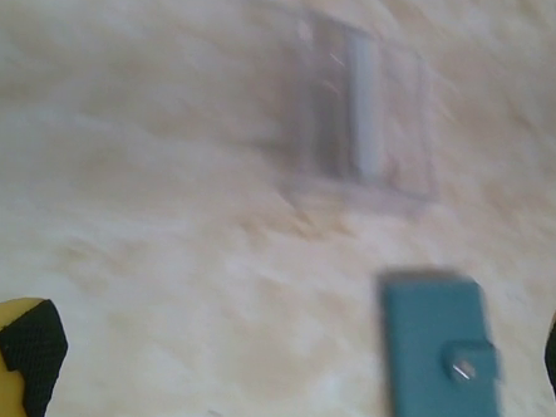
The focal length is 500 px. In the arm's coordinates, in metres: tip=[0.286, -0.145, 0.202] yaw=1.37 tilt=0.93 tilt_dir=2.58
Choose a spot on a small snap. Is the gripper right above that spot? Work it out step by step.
Small snap: pixel (458, 369)
Where the gripper would land: (144, 338)
Error right in the image ≈ 0.188 m
Error up in the image ≈ -0.016 m
Image right, in the arm's axes = (cos(yaw), sin(yaw)) = (cos(1.37), sin(1.37)) = (0.199, 0.980)
Image up, in the arm's axes = (-sin(yaw), cos(yaw)) = (-0.980, 0.199)
Move = error right · image right + error up · image up = 0.188 · (0.199, 0.980) + (-0.016) · (-0.980, 0.199) = (0.053, 0.181) m
New position = tip + move = (0.286, -0.145) + (0.053, 0.181) = (0.339, 0.036) m
Distance to move = √(0.053² + 0.181²) = 0.189 m
Lined up (within 0.02 m)? 0.189 ≥ 0.02, so no
